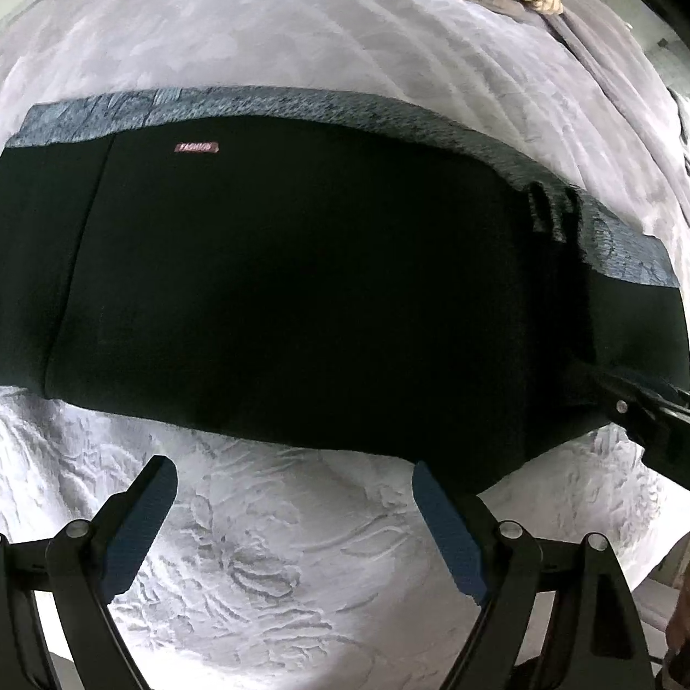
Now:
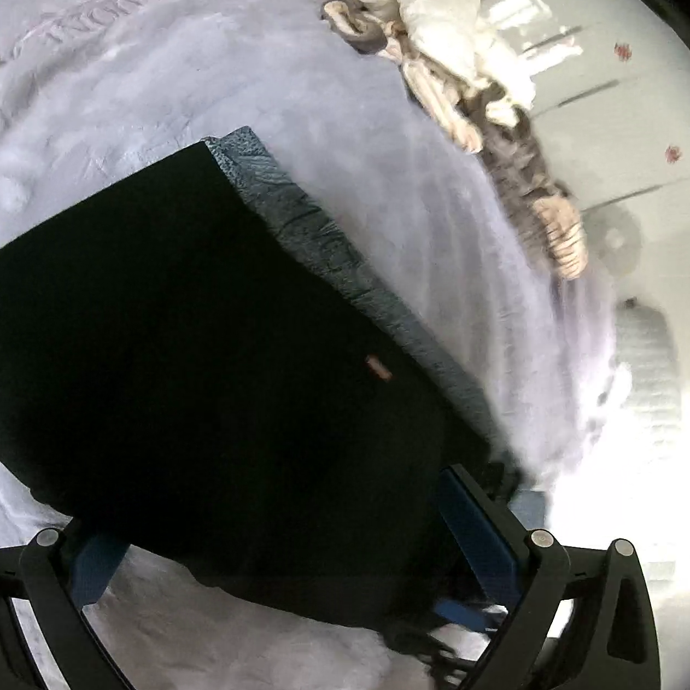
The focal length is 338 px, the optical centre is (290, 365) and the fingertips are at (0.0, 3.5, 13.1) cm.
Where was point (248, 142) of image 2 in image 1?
[34, 113]
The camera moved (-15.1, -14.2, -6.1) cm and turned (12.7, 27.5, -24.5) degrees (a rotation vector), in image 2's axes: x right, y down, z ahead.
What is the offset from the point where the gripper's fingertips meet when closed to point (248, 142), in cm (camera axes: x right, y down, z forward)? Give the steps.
In image 1: (34, 113)
Lens distortion: too large to triangulate
Depth: about 19.3 cm
Right of the camera: about -2.9 cm
Down from the camera: about -15.2 cm
Offset = (right, down, depth) - fingertips = (-2.9, -15.2, 19.3) - (0.0, 3.5, 13.1) = (-2.9, -18.7, 6.2) cm
Would closing now pinch that exact spot? no
